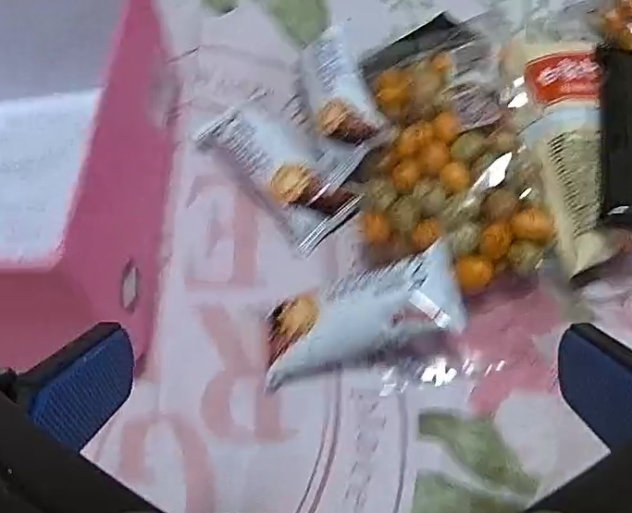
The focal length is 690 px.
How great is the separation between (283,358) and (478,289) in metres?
0.102

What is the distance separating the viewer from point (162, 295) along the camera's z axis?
35.4 centimetres

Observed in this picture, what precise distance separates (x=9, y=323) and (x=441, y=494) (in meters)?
0.199

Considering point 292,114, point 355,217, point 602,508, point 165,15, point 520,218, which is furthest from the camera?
point 165,15

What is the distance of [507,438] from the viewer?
297mm

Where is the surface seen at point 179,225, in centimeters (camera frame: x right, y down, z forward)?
(-7.5, -1.6, 37.6)

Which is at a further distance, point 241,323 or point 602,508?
point 241,323

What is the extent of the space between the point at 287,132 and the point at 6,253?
0.591ft

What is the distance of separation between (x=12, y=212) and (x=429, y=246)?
247 mm

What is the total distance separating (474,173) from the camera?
0.321 m

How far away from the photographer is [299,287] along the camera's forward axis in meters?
0.352

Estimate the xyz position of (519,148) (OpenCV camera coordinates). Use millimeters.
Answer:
(99, -52, 325)

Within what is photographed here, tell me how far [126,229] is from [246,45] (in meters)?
0.190

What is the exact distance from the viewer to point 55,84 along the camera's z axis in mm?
424

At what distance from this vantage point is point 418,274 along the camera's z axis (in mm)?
294

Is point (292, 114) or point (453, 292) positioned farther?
point (292, 114)

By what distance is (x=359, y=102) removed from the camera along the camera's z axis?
13.74 inches

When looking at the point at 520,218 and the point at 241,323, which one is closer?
the point at 520,218

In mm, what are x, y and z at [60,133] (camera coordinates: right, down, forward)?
(-164, -76, 418)

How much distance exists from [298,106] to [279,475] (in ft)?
0.725

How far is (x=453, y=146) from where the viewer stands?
33.0 centimetres

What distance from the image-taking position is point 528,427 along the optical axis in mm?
298

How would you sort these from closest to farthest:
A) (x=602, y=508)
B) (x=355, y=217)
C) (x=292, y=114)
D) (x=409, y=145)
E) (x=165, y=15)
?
(x=602, y=508)
(x=409, y=145)
(x=355, y=217)
(x=292, y=114)
(x=165, y=15)
